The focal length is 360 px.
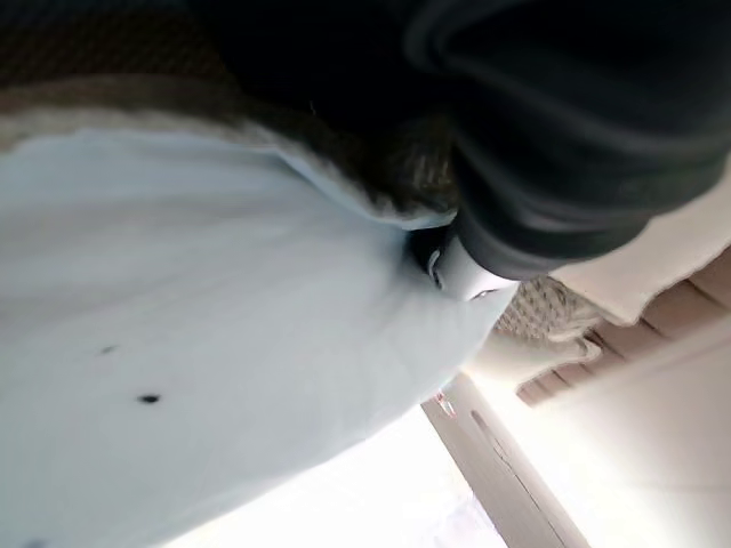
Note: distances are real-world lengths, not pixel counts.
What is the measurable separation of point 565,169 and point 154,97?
0.106 metres

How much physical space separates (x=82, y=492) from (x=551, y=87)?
216 mm

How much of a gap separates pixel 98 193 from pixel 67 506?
0.137 m

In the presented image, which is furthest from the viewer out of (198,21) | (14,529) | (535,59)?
(14,529)

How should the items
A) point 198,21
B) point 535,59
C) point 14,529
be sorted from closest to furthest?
1. point 535,59
2. point 198,21
3. point 14,529

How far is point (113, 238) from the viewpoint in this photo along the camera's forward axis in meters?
0.114

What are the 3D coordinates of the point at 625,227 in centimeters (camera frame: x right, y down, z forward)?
(6.5, -1.7, 9.2)

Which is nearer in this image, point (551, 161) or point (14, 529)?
point (551, 161)

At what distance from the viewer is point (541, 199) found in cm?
8.4

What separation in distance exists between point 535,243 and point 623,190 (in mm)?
26

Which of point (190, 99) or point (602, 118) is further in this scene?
point (190, 99)

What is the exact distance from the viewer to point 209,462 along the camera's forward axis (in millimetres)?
168

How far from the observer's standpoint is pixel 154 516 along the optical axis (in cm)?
17.2

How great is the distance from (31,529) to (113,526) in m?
0.031

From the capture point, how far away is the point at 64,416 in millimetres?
140

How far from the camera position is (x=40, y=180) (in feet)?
0.324

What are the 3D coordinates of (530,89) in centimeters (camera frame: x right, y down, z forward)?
(2.8, -3.7, 6.4)

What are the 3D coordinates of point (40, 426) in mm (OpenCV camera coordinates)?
(-128, 51, 137)

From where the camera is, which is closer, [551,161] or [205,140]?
[551,161]

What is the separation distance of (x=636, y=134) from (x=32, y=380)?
7.59 inches

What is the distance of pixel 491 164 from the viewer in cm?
8.4

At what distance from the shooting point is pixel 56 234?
109mm

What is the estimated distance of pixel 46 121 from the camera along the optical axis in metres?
0.089
